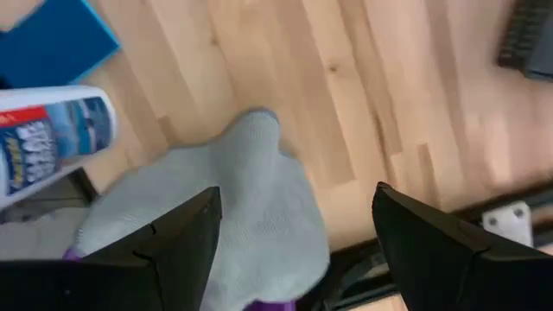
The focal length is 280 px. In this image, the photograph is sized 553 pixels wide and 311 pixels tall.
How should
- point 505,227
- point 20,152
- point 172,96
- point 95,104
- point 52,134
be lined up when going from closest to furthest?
1. point 20,152
2. point 52,134
3. point 95,104
4. point 172,96
5. point 505,227

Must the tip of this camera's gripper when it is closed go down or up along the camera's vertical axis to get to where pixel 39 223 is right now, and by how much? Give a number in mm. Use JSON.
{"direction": "down", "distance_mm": 62}

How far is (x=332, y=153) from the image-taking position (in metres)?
0.312

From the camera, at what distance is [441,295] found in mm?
69

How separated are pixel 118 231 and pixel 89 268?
18.3 centimetres

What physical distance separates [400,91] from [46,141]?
0.312m

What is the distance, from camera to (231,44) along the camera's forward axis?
277mm

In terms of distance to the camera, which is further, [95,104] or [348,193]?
[348,193]

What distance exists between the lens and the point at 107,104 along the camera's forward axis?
0.277 metres

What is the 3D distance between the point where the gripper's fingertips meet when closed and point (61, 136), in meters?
0.198

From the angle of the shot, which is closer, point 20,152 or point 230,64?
point 20,152

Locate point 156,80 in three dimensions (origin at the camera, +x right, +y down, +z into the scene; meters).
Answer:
(-0.119, -0.073, 0.283)

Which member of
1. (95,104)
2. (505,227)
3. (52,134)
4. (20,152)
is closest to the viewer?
(20,152)

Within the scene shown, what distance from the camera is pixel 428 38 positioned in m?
0.282

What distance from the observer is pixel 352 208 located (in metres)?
0.332

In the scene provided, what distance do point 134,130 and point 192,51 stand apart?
0.103 meters

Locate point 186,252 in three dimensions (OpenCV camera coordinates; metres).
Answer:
(-0.023, 0.026, 0.074)

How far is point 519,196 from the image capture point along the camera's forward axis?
0.325 meters

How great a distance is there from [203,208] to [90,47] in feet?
0.850

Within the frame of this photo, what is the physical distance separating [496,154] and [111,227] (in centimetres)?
39.1

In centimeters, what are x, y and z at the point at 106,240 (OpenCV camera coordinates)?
(-11.6, 6.0, 19.3)

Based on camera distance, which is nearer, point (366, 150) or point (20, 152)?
point (20, 152)

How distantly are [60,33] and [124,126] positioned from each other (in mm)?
99

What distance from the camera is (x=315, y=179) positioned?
320 mm

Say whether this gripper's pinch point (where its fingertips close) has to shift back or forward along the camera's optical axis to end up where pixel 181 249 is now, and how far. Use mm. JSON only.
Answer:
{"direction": "back", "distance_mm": 38}

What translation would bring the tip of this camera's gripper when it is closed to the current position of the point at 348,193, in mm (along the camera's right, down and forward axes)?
(74, 27, 217)

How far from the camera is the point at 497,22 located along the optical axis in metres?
0.279
